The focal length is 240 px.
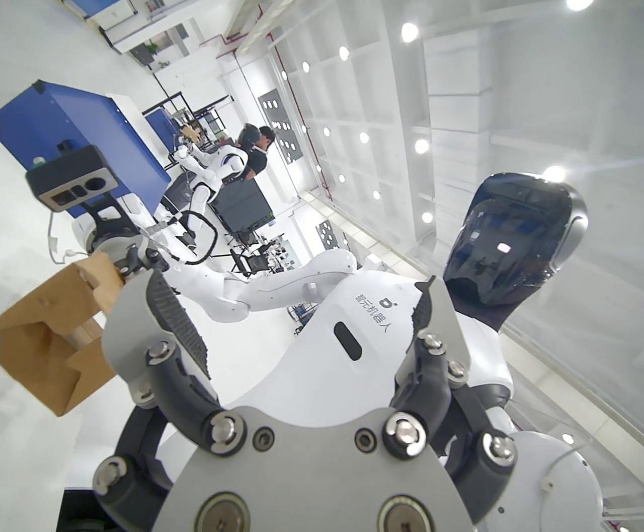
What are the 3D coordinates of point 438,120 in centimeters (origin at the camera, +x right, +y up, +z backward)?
(202.6, 246.7, -377.3)

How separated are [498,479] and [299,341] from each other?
0.39 metres

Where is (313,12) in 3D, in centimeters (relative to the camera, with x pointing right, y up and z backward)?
(0.3, 494.9, -426.6)

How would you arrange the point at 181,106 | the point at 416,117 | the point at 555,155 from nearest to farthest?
the point at 555,155 → the point at 181,106 → the point at 416,117

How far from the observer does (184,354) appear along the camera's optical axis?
7.9 cm

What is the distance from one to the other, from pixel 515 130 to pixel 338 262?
13.474 ft

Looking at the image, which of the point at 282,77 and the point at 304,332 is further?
the point at 282,77

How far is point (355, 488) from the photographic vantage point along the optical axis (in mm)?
49

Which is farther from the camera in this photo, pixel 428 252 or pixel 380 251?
pixel 380 251

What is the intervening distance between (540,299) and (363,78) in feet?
16.04

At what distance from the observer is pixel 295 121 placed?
6634 millimetres

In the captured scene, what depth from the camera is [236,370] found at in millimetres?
2614

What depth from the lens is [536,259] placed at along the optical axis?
0.34m

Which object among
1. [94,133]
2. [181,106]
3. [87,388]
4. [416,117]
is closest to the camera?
[87,388]

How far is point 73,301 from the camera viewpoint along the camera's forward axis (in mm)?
155

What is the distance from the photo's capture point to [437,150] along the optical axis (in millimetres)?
4118

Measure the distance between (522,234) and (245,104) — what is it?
775.7 centimetres

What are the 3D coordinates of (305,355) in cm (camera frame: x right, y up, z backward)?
(-1.4, -13.7, -39.7)

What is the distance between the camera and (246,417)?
62 mm

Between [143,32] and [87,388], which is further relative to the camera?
[143,32]

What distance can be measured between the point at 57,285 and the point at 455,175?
5.04 metres

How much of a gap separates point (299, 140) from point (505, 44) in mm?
5132

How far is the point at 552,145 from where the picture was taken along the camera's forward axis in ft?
8.98
